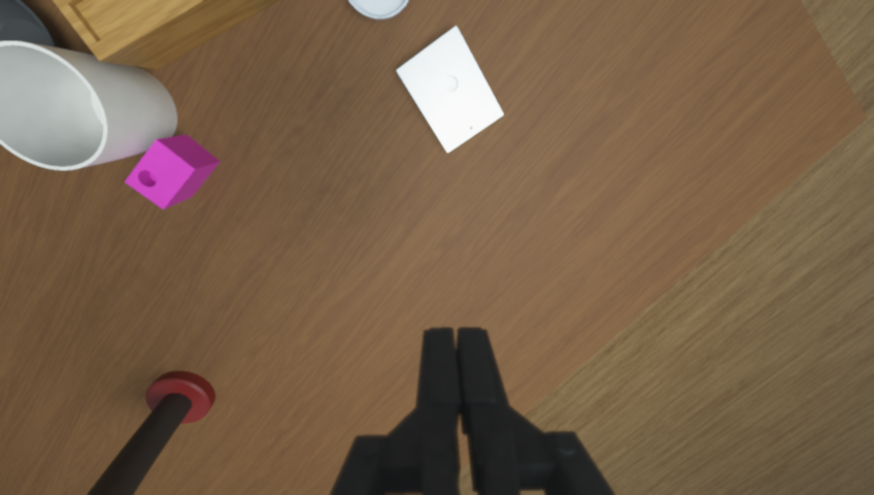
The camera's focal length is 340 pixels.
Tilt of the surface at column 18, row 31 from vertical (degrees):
90
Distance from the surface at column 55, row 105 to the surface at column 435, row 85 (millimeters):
381
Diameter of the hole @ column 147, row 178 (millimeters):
18
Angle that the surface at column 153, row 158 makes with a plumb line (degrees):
90
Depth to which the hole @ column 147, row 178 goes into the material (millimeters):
18
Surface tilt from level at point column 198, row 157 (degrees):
90
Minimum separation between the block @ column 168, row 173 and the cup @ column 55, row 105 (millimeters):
6
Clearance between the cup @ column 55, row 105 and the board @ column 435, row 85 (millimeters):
248
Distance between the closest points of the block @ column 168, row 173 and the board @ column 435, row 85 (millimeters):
235
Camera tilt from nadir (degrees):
23
